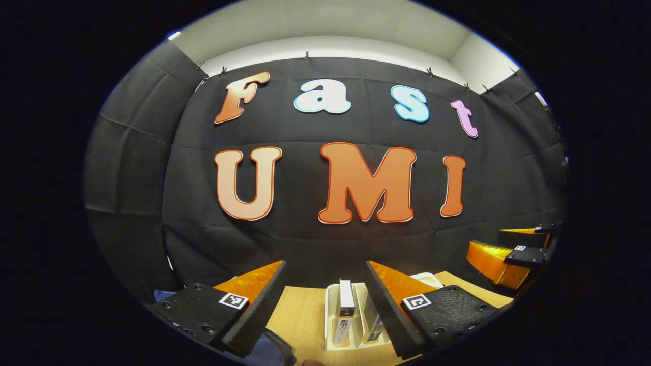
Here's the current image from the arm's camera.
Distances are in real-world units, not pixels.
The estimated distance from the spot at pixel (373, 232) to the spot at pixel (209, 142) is 83.6 centimetres.
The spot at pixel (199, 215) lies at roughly 57.4 centimetres from the camera.
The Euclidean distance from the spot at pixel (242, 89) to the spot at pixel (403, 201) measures 92.6 centimetres.
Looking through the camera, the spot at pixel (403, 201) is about 58.7 centimetres away.
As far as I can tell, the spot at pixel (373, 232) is 60.1 centimetres from the camera.
